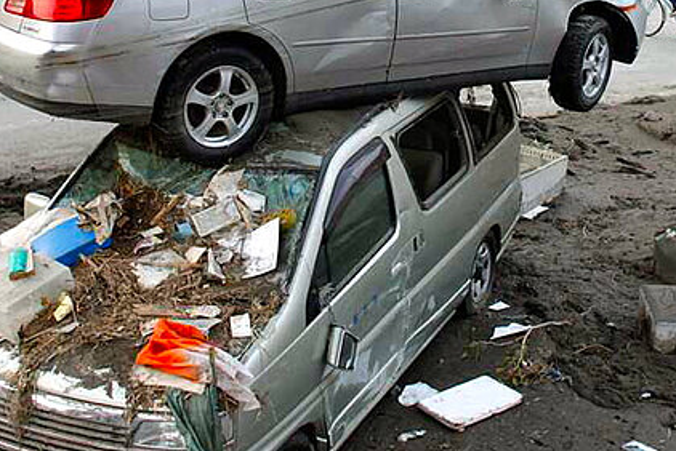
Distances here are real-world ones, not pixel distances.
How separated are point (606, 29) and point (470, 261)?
2.39 meters

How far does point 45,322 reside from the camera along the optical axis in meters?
5.11

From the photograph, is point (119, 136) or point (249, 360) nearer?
point (249, 360)

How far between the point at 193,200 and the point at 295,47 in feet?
3.76

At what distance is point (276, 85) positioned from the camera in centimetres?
636

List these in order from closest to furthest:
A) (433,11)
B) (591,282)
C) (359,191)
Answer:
1. (359,191)
2. (433,11)
3. (591,282)

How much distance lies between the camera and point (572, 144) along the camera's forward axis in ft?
38.0

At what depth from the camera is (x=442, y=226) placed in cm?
664

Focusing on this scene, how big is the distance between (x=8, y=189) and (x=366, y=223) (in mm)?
5015

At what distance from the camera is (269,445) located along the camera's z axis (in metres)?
4.96

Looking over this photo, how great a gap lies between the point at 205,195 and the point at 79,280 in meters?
0.76

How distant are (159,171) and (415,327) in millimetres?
1634

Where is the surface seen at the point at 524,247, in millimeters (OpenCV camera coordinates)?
(1432, 166, 8924)

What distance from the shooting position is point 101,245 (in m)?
5.59

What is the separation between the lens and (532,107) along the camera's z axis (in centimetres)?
1297

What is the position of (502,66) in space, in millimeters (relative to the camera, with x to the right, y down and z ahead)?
(1068, -1037, 7549)

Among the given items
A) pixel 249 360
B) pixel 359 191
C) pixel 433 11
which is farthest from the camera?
pixel 433 11

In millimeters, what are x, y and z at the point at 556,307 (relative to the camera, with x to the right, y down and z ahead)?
(1469, 554, 7812)

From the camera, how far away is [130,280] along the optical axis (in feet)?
17.5

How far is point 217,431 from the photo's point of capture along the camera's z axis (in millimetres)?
4677

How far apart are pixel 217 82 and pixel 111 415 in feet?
6.75

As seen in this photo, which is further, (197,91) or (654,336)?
(654,336)
